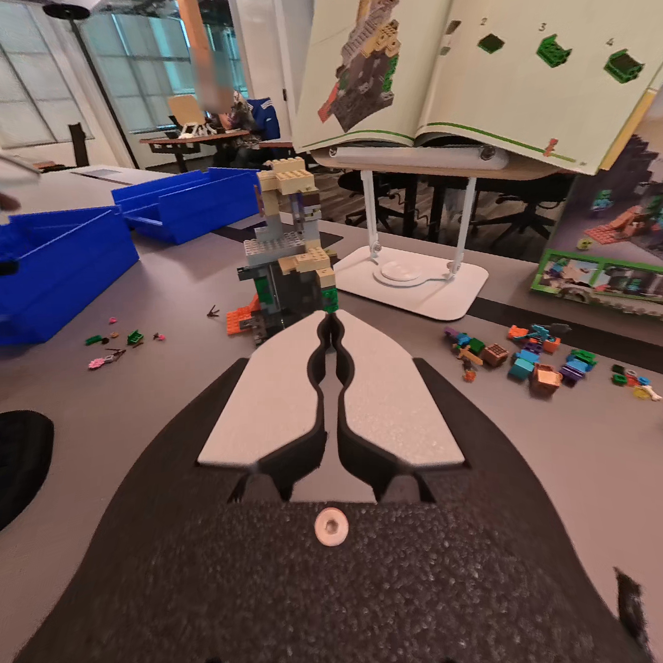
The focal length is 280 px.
The stand-held instruction book near (466, 71) appears at a camera distance of 24.2 centimeters.
Measured from the camera, pixel (282, 93) is 461.8 centimeters away.
The z-distance from the camera to the small green brick near (330, 300) is 29.3 centimeters.
The estimated distance from pixel (345, 359) to pixel (569, 154) is 27.4 centimeters.
